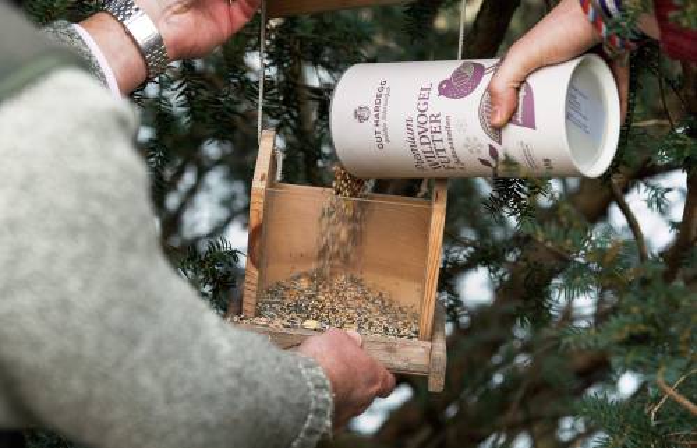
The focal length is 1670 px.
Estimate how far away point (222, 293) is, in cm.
165.7
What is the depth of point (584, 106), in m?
1.40
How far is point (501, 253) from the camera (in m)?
1.85
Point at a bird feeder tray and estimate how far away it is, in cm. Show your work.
Position in the image: (375, 263)
Endpoints: (253, 198), (442, 316)
Size in pixels = sqrt((442 - 253)^2 + (316 - 198)^2) = 223 px
Real size ≈ 21.0 cm
Depth = focal length * real size / size in pixels = 1670 * 21.0 / 223 = 157.3 cm
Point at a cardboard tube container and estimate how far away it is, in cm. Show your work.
Position in the image: (462, 127)
Endpoints: (331, 122), (618, 122)
Size in pixels = 618 - 331 = 287 px
Real size ≈ 24.4 cm
Depth = focal length * real size / size in pixels = 1670 * 24.4 / 287 = 142.0 cm
